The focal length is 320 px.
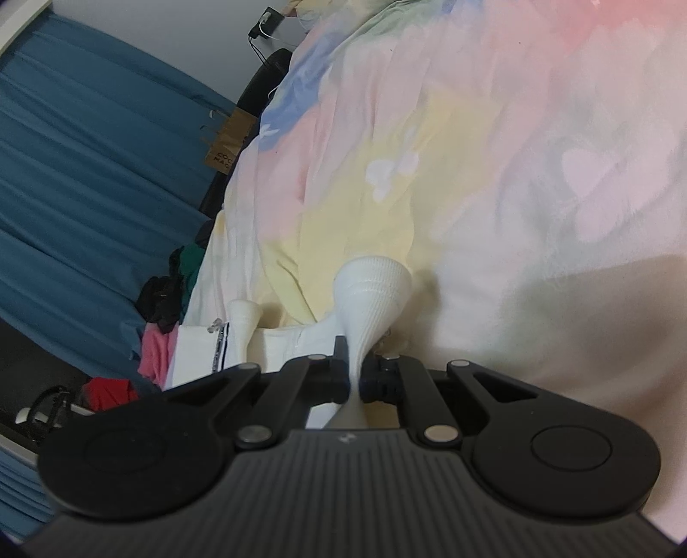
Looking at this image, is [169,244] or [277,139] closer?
[277,139]

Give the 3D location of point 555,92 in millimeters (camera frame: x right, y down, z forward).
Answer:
(129, -110, 144)

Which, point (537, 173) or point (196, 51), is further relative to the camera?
point (196, 51)

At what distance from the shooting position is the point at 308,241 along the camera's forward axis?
0.305 metres

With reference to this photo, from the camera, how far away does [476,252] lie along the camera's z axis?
6.32 inches

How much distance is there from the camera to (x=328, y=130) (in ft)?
1.227

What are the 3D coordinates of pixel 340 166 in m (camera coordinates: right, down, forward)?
(-0.008, -0.104, 0.313)

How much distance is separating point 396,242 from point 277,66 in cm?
128.2

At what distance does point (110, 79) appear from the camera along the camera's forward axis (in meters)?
1.139

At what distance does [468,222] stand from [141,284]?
1606 mm

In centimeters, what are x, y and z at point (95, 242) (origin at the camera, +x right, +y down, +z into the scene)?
(-123.9, -13.0, 119.9)

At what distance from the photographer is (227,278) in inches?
17.05

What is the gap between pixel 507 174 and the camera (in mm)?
160

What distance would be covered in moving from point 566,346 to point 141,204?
170.4cm

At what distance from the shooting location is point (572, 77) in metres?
0.134

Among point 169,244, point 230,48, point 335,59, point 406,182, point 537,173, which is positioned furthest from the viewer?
point 169,244

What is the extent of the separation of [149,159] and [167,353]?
0.967 metres

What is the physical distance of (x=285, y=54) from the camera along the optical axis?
1.133m

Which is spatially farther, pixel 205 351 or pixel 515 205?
pixel 205 351

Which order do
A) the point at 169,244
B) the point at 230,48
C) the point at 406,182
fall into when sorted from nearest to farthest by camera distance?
the point at 406,182 → the point at 230,48 → the point at 169,244

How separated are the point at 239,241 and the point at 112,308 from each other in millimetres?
1292

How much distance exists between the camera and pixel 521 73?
16.9cm

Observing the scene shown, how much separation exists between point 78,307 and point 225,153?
3.434ft
